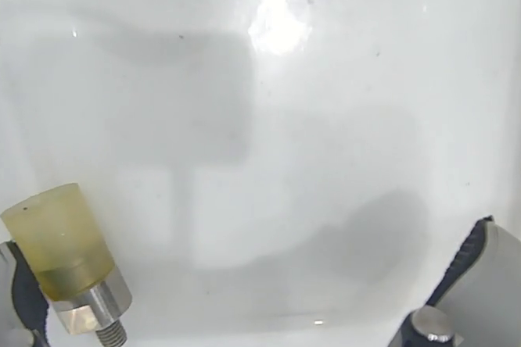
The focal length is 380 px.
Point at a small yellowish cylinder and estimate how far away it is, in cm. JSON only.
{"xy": [54, 226], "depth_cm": 11.3}
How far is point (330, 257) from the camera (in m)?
0.140
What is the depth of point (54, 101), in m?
0.119
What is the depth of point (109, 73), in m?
0.116
